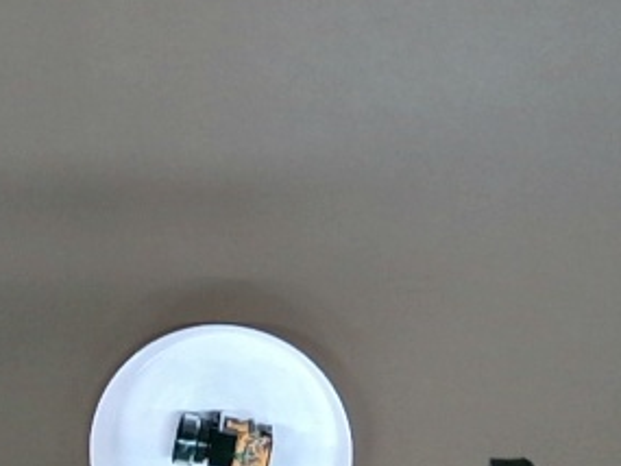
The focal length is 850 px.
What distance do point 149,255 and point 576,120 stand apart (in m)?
0.315

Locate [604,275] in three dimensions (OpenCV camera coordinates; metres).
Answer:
(0.208, 0.030, 0.605)

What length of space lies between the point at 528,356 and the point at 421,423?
0.091m

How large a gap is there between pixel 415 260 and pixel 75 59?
277 mm

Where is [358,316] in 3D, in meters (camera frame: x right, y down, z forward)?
(0.034, 0.059, 0.607)

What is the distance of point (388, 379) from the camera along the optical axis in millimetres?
614

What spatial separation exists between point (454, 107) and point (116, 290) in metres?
0.271

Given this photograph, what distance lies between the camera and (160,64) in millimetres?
579

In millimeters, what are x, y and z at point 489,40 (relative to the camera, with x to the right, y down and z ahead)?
(124, -134, 579)

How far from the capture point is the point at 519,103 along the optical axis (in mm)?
586

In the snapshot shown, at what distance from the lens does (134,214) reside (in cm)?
59.5

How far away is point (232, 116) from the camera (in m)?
0.585

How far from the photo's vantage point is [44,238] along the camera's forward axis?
596 millimetres

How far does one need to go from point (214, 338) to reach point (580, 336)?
260mm

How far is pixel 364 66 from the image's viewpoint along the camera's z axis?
58.1 cm

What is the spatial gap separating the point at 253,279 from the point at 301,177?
80 mm

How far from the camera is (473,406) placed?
618 mm

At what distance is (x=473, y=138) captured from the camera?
0.589 meters
